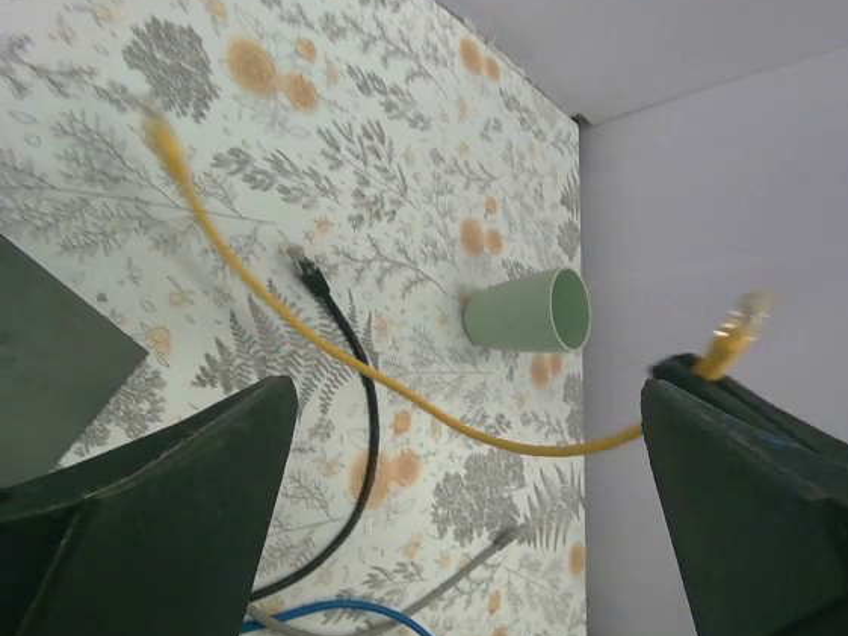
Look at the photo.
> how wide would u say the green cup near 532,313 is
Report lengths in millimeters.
69
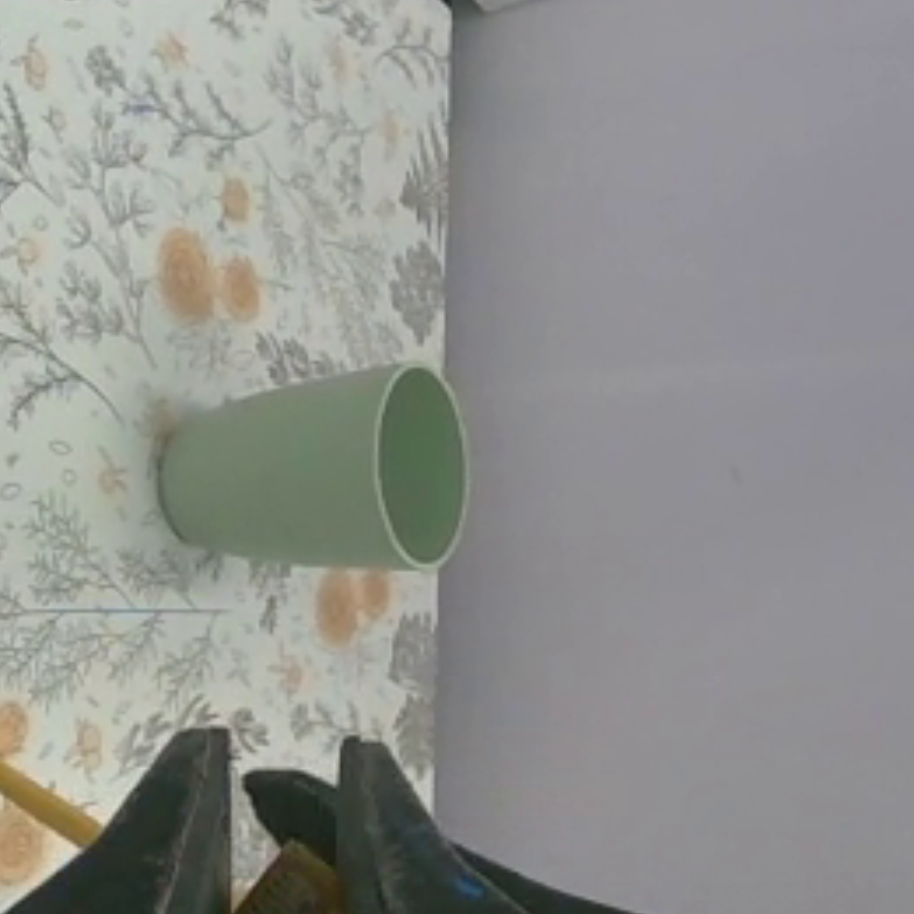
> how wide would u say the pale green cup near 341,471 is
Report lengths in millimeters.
69
